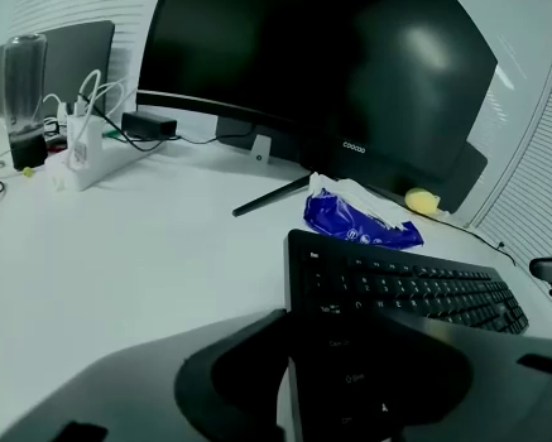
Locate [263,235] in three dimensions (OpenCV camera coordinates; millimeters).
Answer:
(-15, 17, 230)

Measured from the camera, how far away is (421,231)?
0.339m

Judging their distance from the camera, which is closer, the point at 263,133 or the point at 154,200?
the point at 154,200

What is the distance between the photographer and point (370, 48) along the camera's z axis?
18.5 centimetres

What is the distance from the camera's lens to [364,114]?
24.2 centimetres

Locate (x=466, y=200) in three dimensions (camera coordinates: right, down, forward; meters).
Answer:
(0.737, -0.079, 0.505)

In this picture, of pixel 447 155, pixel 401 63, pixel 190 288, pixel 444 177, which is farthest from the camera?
pixel 444 177

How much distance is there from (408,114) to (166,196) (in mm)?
395

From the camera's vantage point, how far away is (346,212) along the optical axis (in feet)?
0.772

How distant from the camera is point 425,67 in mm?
196

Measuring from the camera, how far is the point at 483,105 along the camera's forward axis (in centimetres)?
31.6

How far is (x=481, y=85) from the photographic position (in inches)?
7.99

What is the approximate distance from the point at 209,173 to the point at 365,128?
265mm

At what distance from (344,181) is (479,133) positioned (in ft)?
1.978

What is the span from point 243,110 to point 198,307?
8.65 inches

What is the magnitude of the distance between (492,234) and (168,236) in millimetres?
1051

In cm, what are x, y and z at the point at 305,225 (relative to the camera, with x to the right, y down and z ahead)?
(4.0, 0.6, 26.3)

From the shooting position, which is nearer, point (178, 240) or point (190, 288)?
point (190, 288)

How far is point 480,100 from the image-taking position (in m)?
0.224

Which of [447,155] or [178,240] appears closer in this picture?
[178,240]

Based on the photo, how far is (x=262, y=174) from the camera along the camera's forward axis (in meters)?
0.363

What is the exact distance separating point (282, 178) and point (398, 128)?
9.32 inches

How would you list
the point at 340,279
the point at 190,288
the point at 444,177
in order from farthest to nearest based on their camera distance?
the point at 444,177 > the point at 190,288 > the point at 340,279
